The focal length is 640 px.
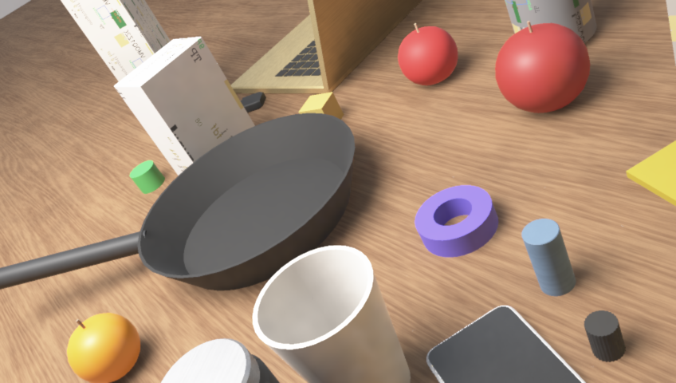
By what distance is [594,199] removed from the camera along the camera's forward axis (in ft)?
1.57

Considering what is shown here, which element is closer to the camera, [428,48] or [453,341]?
[453,341]

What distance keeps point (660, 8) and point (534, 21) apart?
132 mm

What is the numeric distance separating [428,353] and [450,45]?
37.8cm

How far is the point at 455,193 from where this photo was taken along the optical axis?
52.4 cm

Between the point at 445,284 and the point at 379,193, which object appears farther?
the point at 379,193

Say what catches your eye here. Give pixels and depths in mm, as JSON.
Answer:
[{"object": "pan", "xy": [233, 209], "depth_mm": 688}, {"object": "box", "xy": [184, 101], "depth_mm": 710}, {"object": "cylinder", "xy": [548, 257], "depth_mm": 405}]

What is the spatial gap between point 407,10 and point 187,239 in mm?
460

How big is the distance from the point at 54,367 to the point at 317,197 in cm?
30.0

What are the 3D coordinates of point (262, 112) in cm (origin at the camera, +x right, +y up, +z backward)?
(-10.2, 10.6, -86.0)

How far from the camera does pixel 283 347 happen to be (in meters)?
0.36

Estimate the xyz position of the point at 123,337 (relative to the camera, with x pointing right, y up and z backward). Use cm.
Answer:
(-18.1, -12.2, -53.5)

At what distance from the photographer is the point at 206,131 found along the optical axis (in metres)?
0.73

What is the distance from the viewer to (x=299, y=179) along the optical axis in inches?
26.63

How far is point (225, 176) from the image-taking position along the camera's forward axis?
72.7 cm

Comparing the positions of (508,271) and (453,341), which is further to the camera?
(508,271)

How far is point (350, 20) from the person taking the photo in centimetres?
78.9

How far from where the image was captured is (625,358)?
372 millimetres
